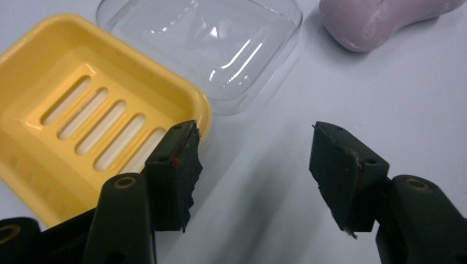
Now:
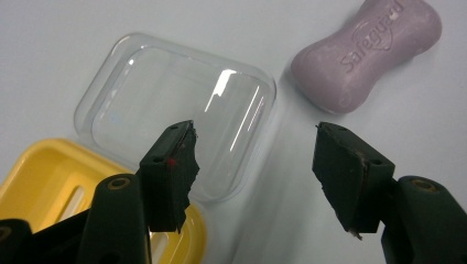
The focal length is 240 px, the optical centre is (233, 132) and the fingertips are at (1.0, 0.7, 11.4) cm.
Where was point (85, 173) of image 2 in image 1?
[96, 65]
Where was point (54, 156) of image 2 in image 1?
[70, 39]
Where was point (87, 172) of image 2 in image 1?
[99, 63]
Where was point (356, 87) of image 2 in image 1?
[381, 20]
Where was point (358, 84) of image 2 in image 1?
[384, 17]
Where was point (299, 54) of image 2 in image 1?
out of view
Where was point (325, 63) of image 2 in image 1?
out of view
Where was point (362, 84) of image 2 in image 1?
[388, 19]
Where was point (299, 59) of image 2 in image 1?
out of view
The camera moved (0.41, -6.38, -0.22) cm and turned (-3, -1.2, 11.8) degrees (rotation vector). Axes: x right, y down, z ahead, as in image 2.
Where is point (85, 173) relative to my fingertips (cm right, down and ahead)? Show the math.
Same point in image 1: (96, 65)
Lens distortion: small
Without the rotation = (96, 65) rotated by (3, 1.2, -11.8) degrees = (89, 81)
Disparity in y = 81 - 173 = -92 px
Pixels from centre = 81 - 132 = -51 px
Depth = (focal length * move down - pixels from centre * move ahead) / disparity = (240 * (-6.38) - (-51) * (-0.22)) / (-92) = (-1531.2 - 11.22) / (-92) = -1542.42 / (-92) = 16.8 cm
Right of the camera = (x - centre x) * depth / focal length = (85 - 233) * 16.8 / 240 = -10.4 cm
Down from the camera = (y - centre y) * depth / focal length = (173 - 132) * 16.8 / 240 = 2.9 cm
Offset = (right, down, depth) - fingertips = (-10.4, 2.9, 16.8) - (1.0, 0.7, 11.4) = (-11.4, 2.2, 5.4) cm
Is that point where the fingertips would close? no
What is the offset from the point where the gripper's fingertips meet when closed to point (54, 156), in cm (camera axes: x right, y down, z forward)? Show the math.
Same point in image 1: (70, 39)
Lens distortion: small
Without the rotation = (70, 39) rotated by (3, 1.2, -11.8) degrees = (58, 61)
Disparity in y = 61 - 156 = -95 px
Pixels from centre = 61 - 132 = -71 px
Depth = (focal length * move down - pixels from centre * move ahead) / disparity = (240 * (-6.38) - (-71) * (-0.22)) / (-95) = (-1531.2 - 15.62) / (-95) = -1546.82 / (-95) = 16.3 cm
Right of the camera ~ -12.3 cm
Down from the camera ~ 1.7 cm
Offset = (right, down, depth) - fingertips = (-12.3, 1.7, 16.3) - (1.0, 0.7, 11.4) = (-13.3, 1.0, 4.9) cm
Is that point where the fingertips would close? no
